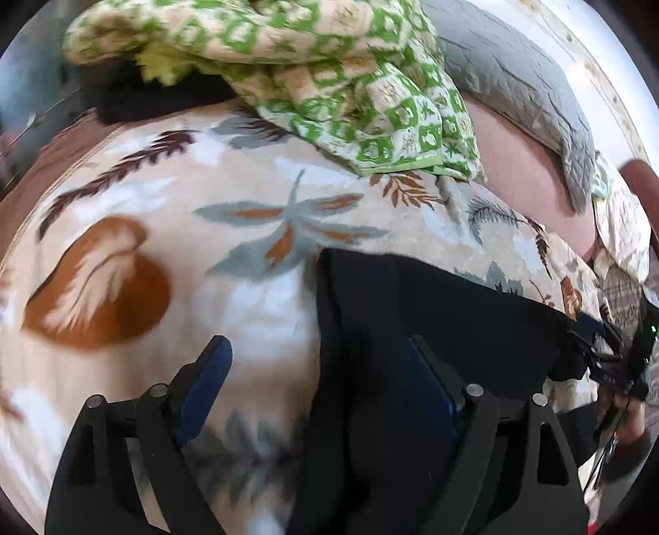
please estimate depth for the green checked cloth at (329, 70)
About 219 millimeters
dist the leaf-patterned blanket at (164, 214) to the green checked cloth at (329, 70)?
About 229 millimeters
Give me the depth of the leaf-patterned blanket at (164, 214).
About 181 millimeters
am i right that pixel (288, 131) is further from camera than pixel (319, 220)
(Y/N)
Y
In terms of distance to the camera, which is greater: pixel (454, 168) or pixel (393, 218)?
Pixel (454, 168)
Determine whether pixel (244, 212) is positioned farther from the camera than pixel (111, 290). (Y/N)
Y
How far from the camera would you say pixel (162, 363) is?
About 126 millimeters
What is the true 3D distance from pixel (162, 363) to pixel (111, 290)?
About 60 millimeters
